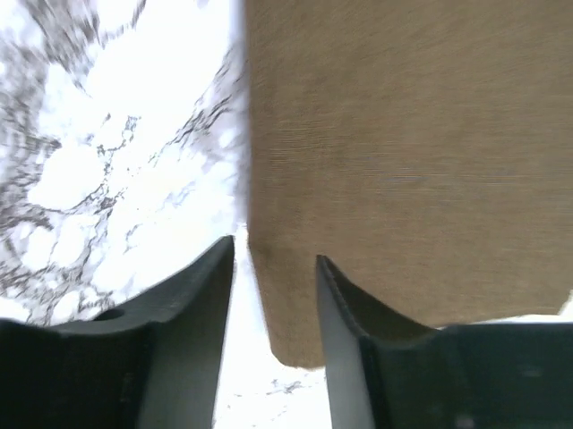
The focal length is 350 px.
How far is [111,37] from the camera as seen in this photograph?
13.8cm

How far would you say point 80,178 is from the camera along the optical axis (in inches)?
6.32

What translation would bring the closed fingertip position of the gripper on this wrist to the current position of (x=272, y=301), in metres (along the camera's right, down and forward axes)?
(-0.003, 0.031, 0.060)

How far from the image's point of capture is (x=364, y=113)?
0.168 meters

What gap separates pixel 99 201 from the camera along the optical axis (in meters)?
0.167

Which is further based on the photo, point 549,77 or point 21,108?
point 549,77

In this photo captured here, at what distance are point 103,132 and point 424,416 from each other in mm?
162

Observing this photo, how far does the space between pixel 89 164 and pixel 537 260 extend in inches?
10.33

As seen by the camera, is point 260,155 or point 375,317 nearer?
point 375,317

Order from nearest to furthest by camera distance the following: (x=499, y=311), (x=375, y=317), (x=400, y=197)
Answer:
(x=375, y=317)
(x=400, y=197)
(x=499, y=311)

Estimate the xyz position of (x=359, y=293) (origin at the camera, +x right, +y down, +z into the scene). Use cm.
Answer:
(2.0, 2.1, 9.9)

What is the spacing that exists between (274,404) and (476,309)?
15.6 centimetres

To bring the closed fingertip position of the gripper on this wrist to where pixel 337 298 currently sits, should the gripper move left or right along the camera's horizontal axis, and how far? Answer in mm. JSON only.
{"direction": "right", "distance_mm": 19}

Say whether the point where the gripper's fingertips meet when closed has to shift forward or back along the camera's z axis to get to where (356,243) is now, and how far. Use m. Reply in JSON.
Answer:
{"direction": "forward", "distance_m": 0.049}

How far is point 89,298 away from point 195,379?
0.440 ft

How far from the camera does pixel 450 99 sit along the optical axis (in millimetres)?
170

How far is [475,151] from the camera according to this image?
0.598ft

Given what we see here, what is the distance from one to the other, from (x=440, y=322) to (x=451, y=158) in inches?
4.58

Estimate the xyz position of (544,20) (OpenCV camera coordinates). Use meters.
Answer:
(0.117, -0.091, 0.158)

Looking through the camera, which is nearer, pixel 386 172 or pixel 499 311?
pixel 386 172

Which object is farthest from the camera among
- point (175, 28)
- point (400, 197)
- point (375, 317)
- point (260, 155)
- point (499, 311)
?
point (499, 311)

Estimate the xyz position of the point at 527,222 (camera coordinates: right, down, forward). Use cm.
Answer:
(14.2, 0.3, 20.6)

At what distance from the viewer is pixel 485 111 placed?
174 millimetres

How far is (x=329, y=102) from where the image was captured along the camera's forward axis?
0.163 meters

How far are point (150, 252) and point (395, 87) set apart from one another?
147mm

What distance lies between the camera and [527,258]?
0.219 metres

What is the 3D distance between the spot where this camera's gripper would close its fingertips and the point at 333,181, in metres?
0.057
